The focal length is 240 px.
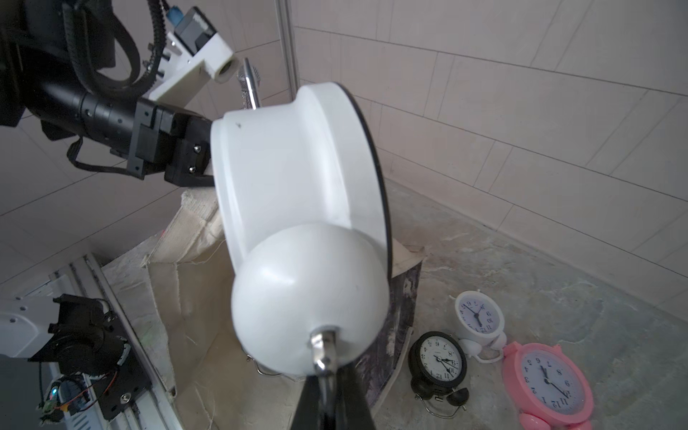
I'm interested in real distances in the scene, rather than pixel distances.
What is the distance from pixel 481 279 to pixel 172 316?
0.569 meters

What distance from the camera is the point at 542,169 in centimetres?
49.9

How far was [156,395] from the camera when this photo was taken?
424 millimetres

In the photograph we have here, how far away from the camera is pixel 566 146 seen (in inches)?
17.94

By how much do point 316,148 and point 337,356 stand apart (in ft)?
0.217

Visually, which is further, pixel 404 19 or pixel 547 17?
pixel 404 19

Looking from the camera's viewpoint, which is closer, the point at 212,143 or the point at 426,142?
the point at 212,143

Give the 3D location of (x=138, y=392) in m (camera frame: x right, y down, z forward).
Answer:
(-0.342, 0.271, 0.419)

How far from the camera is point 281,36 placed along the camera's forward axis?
746mm

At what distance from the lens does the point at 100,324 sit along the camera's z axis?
399 millimetres

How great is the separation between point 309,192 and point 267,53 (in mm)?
837

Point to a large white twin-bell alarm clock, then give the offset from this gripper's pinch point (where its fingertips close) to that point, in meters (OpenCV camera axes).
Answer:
(297, 185), offset (-0.014, -0.064, -0.009)

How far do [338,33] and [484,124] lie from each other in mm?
420

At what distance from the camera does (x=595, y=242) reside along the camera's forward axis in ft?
1.669

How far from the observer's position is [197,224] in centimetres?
27.4

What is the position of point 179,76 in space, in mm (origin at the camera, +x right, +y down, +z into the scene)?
(-147, -133, 229)

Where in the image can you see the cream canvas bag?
[193,297]

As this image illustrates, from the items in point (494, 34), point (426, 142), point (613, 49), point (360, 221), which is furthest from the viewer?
point (426, 142)

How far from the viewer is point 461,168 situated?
1.982ft
